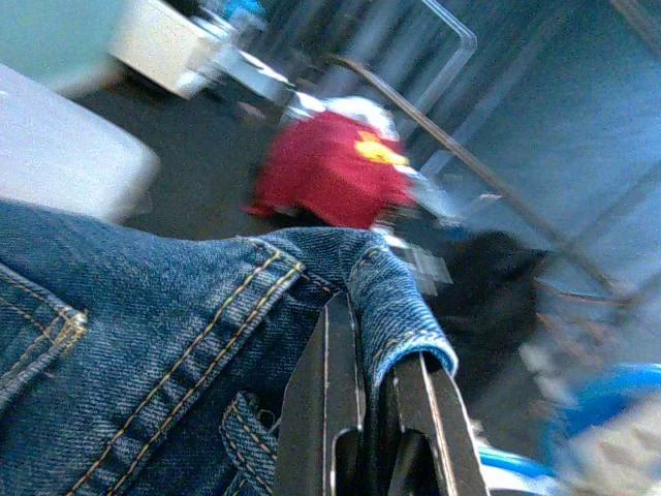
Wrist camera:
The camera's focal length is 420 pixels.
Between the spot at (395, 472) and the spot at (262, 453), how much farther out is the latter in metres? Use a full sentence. The additional distance from the camera to the spot at (262, 453), beyond the spot at (395, 472), is 0.037m.
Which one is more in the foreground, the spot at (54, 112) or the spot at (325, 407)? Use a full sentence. Of the two, the spot at (54, 112) and the spot at (325, 407), the one nearest the camera is the spot at (325, 407).
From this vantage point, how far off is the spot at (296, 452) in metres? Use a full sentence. Seen from the camera, the spot at (296, 452) lies at a depth of 0.063m.
